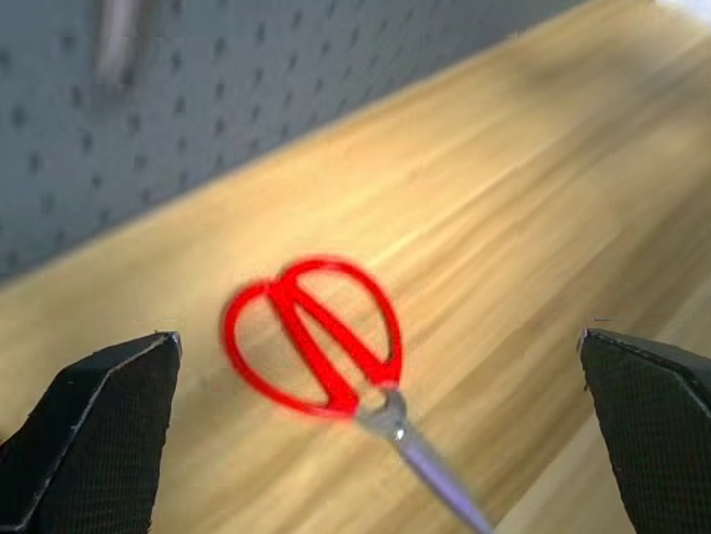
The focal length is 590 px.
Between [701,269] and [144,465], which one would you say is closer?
[144,465]

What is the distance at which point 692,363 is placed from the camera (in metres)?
0.08

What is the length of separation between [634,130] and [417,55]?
0.17 m

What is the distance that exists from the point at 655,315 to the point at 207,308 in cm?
24.4

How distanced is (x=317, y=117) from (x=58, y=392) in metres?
0.33

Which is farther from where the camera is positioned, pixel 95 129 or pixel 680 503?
pixel 95 129

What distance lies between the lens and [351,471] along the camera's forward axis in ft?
0.81

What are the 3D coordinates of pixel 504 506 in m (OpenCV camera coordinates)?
(0.065, 0.104, 0.250)

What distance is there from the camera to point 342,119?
0.38 m

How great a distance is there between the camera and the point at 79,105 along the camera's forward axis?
10.10 inches

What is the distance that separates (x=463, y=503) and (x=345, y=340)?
0.300 feet

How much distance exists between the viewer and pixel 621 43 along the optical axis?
0.51m

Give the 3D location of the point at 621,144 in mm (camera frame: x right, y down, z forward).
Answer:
(186, -86, 420)

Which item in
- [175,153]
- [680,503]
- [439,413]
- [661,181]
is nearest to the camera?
[680,503]

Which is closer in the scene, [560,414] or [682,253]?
[560,414]

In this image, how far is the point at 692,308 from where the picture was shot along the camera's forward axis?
0.34 meters

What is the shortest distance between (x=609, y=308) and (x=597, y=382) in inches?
9.70

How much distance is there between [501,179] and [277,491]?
0.24 m

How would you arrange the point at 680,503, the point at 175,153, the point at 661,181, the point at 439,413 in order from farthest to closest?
the point at 661,181, the point at 175,153, the point at 439,413, the point at 680,503

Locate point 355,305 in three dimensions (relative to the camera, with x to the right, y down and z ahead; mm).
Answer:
(0, 20, 301)

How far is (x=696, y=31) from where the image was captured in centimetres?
55.7

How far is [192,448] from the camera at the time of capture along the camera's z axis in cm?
24.0

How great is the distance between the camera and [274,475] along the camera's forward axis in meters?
0.24
